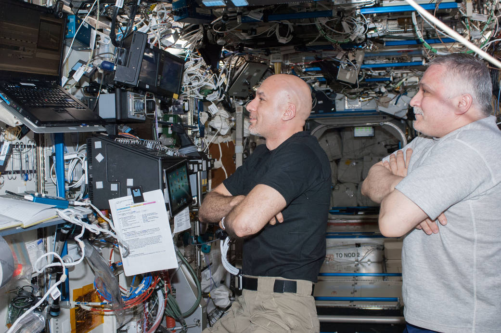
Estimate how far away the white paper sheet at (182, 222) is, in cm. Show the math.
Edge pixels: (188, 207), (173, 233)
Real size ≈ 24.8 cm
Size in pixels = √((188 - 173)² + (233 - 207)²) = 30 px
Focal length ≈ 380 px
Distance from the camera = focal length × real size / size in pixels = 380 × 24.8 / 30 = 314.1 cm
